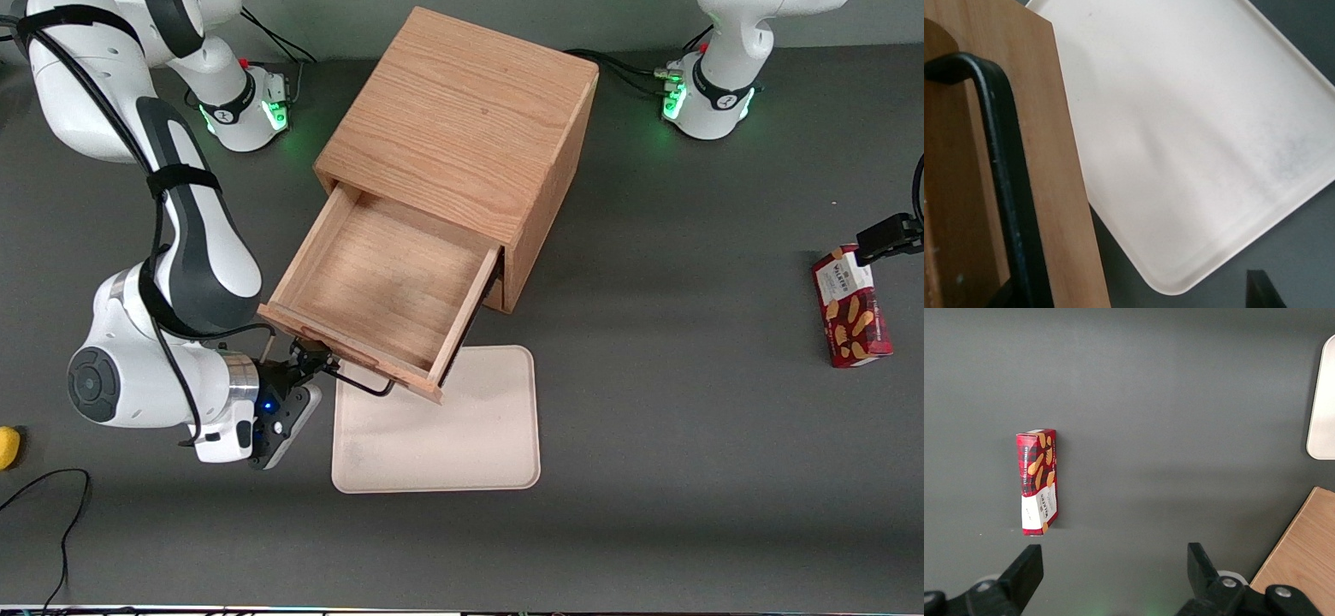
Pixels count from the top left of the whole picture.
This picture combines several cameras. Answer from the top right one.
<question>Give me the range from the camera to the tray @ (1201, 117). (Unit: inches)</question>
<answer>~14.5 inches</answer>
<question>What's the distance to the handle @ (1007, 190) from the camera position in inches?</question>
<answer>~5.0 inches</answer>
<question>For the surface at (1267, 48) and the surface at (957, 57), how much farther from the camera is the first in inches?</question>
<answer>~7.7 inches</answer>
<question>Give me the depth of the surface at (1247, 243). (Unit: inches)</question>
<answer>~13.4 inches</answer>
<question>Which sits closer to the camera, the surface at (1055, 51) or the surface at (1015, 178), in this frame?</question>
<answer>the surface at (1015, 178)</answer>
